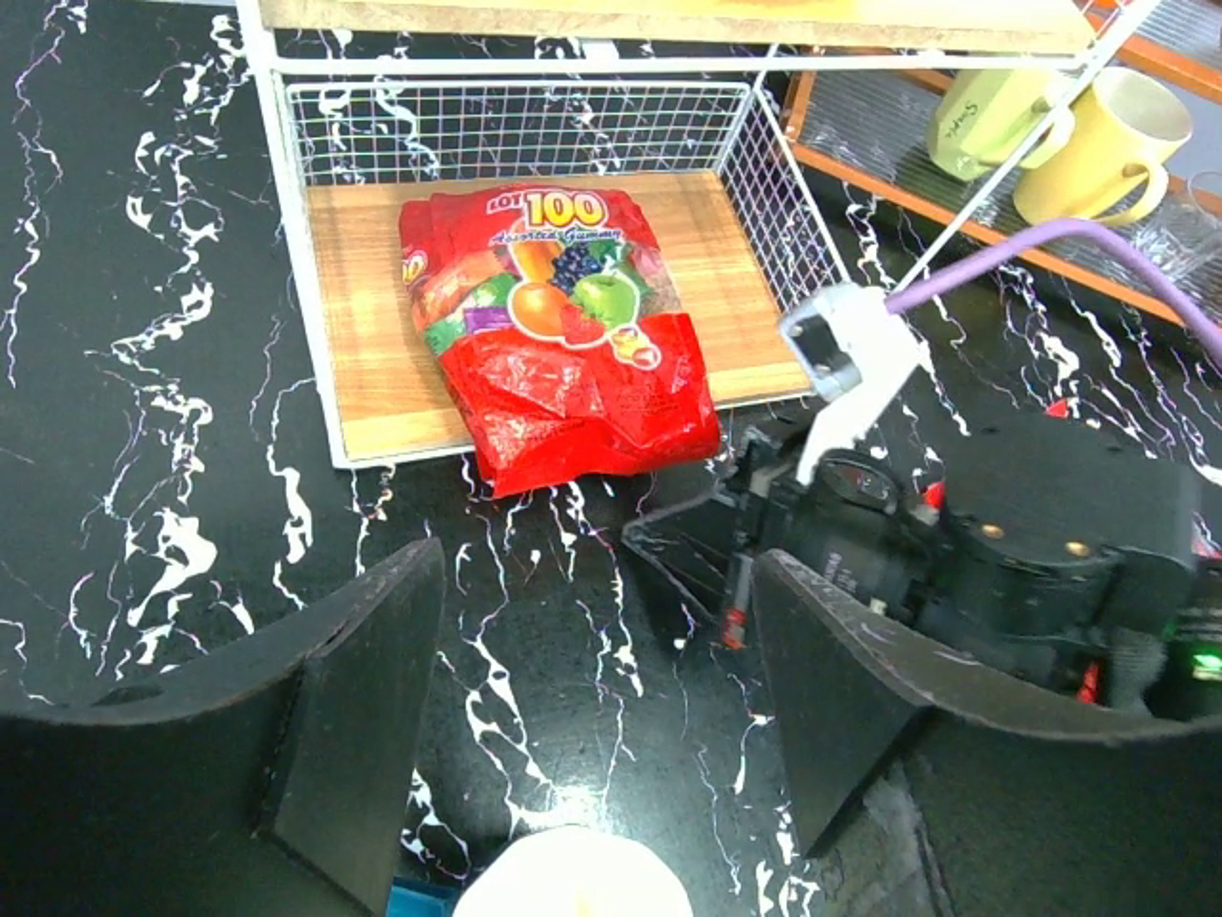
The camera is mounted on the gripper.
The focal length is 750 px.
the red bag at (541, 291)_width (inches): 5.2
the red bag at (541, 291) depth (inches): 15.5
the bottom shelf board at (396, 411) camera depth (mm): 407
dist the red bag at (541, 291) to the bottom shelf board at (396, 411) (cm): 10.3
